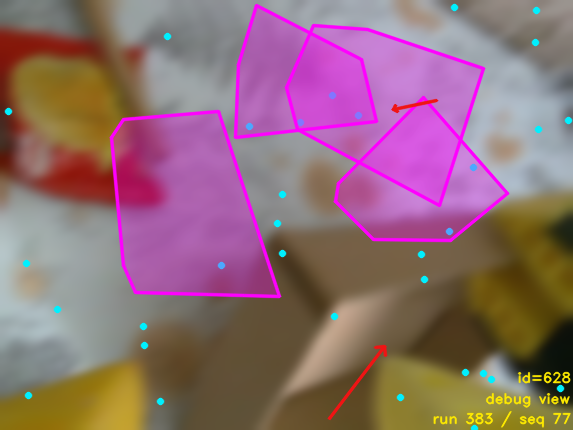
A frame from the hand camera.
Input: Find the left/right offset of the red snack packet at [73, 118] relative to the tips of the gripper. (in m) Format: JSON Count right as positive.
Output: {"right_m": -0.090}
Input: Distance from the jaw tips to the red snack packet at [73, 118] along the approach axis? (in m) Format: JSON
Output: {"answer_m": 0.156}
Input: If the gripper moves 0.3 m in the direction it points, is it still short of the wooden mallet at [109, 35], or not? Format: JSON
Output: {"answer": false}
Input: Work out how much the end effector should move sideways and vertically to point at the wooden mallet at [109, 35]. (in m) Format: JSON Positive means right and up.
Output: {"right_m": -0.081, "up_m": 0.046}
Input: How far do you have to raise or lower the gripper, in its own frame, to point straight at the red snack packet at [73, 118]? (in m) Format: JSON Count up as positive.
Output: {"up_m": 0.012}
